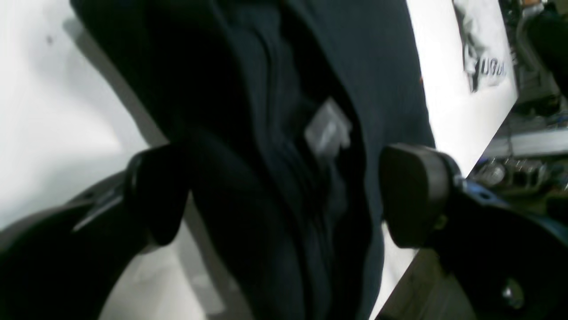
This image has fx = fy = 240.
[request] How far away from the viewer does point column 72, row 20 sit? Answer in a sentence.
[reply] I'd say 9.3 cm.
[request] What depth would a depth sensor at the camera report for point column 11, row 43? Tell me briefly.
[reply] 8.1 cm or so.
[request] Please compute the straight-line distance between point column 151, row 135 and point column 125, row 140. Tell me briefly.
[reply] Best guess: 1.6 cm.
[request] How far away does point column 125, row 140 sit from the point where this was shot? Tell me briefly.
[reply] Roughly 10.3 cm from the viewpoint.
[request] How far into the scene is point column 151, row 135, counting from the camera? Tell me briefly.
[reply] Looks like 9.6 cm.
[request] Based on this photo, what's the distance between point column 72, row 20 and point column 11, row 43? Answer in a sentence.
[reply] My estimate is 2.2 cm.
